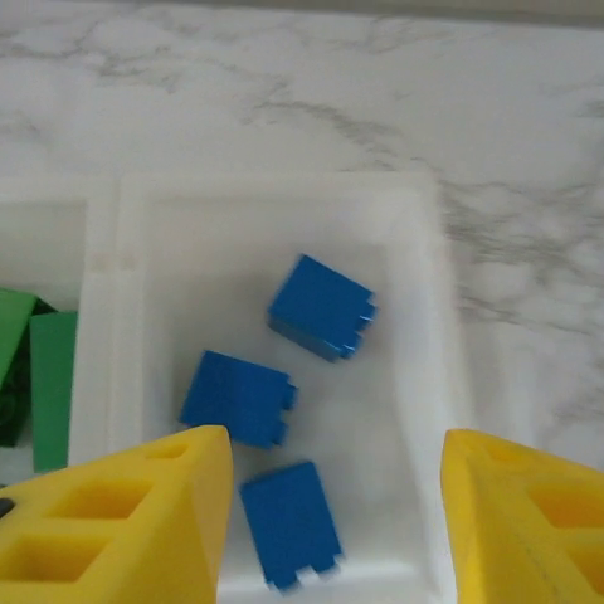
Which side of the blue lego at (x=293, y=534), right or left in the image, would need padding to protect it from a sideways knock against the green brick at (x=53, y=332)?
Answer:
left
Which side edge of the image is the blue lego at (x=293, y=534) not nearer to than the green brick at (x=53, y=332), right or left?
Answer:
left
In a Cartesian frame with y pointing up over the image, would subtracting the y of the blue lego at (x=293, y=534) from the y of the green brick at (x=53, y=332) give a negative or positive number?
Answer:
positive
